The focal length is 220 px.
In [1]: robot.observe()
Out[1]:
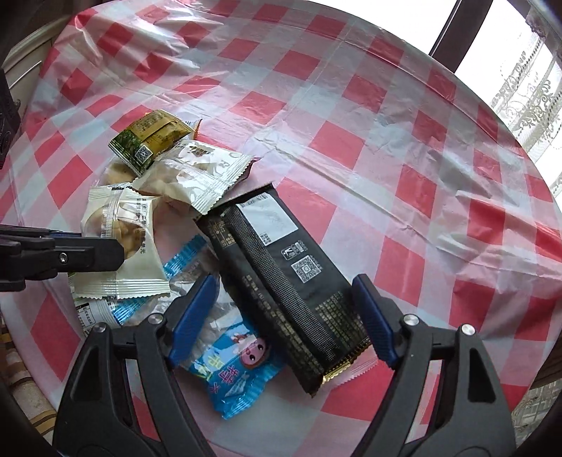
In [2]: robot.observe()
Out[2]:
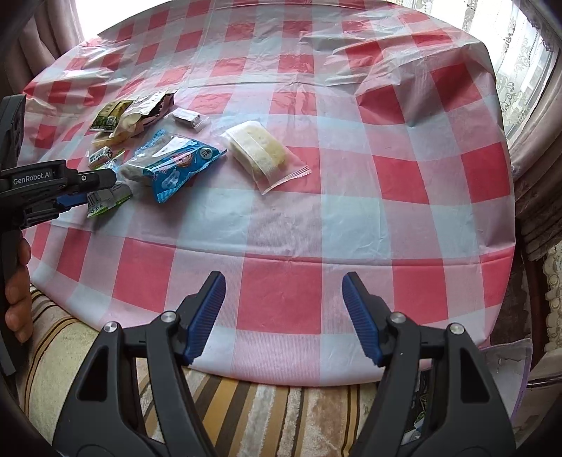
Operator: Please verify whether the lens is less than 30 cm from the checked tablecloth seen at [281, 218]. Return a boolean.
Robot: True
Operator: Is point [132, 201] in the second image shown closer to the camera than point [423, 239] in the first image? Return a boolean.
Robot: True
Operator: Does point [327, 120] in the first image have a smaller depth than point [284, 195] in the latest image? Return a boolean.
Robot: False
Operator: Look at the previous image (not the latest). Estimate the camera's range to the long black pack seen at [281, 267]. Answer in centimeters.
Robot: 11.4 cm.
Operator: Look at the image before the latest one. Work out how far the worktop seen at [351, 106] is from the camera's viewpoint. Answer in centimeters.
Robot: 25.8 cm.
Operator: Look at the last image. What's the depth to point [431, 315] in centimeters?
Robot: 13.0 cm.
